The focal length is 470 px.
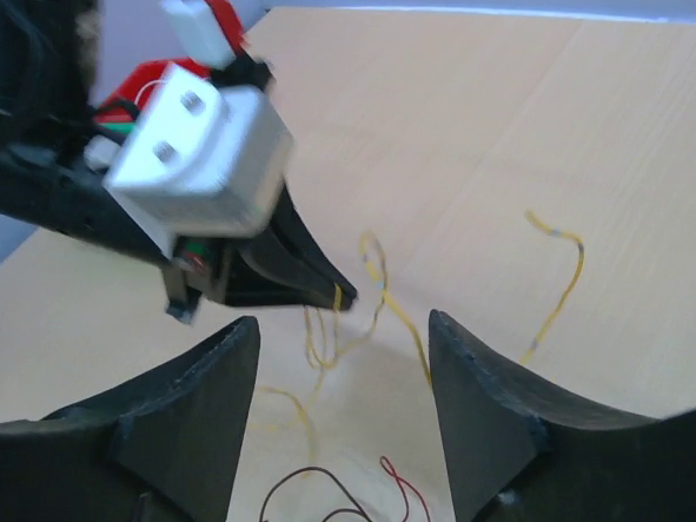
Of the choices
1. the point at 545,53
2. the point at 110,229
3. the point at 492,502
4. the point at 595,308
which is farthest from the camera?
the point at 545,53

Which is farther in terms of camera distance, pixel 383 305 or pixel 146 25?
pixel 146 25

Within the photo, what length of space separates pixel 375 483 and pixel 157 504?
23.6 cm

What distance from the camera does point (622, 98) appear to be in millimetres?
388

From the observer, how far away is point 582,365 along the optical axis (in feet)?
0.911

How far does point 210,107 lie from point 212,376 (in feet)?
0.269

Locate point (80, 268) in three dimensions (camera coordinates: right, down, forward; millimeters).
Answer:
(-308, 8, 540)

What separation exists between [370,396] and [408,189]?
0.627 ft

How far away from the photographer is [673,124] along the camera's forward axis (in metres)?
0.355

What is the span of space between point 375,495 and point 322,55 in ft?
1.772

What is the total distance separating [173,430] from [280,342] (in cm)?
29.5

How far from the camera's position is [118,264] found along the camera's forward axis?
51.6 cm

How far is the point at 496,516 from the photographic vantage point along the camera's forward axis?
2.99 inches

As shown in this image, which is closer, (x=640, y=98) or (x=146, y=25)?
(x=640, y=98)

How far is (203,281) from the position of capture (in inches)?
8.98

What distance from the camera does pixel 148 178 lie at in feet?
0.477

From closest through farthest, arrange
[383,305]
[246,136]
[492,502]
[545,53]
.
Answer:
[492,502] → [246,136] → [383,305] → [545,53]

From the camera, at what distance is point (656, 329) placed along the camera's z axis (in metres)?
0.274

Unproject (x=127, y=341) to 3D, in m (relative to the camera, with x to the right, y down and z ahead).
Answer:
(-0.207, 0.075, 0.440)

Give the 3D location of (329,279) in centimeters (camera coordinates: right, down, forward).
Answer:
(-1.1, 1.1, 26.7)

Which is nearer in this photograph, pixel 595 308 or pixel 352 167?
pixel 595 308

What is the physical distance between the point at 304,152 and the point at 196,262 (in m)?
0.332

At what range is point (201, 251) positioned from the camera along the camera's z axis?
196mm
